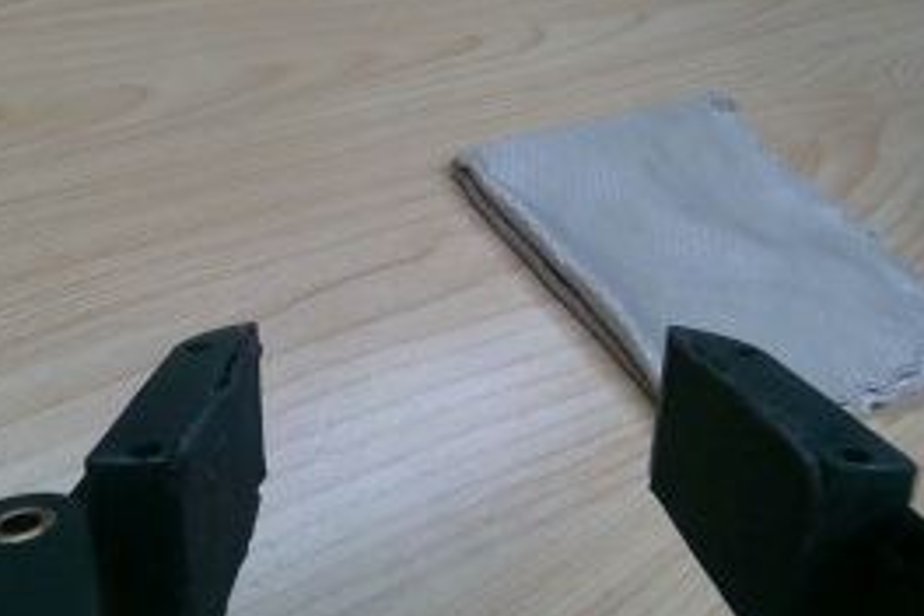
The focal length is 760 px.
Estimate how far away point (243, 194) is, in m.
0.215
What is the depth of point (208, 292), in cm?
19.0
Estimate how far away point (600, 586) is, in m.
0.158
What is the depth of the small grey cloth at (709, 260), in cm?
22.5
